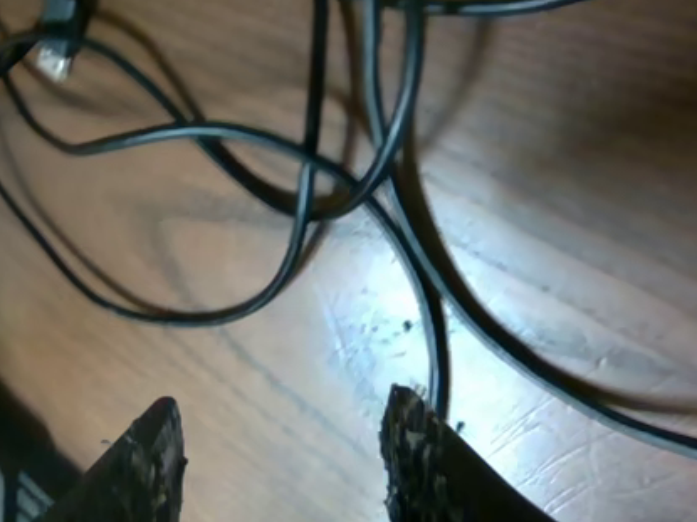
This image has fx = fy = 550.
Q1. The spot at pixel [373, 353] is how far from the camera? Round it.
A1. 7 inches

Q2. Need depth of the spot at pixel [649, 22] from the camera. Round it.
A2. 5 inches

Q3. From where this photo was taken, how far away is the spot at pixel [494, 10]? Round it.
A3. 5 inches

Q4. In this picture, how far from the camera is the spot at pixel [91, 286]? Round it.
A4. 9 inches

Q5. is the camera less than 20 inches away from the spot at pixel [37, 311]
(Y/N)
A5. Y

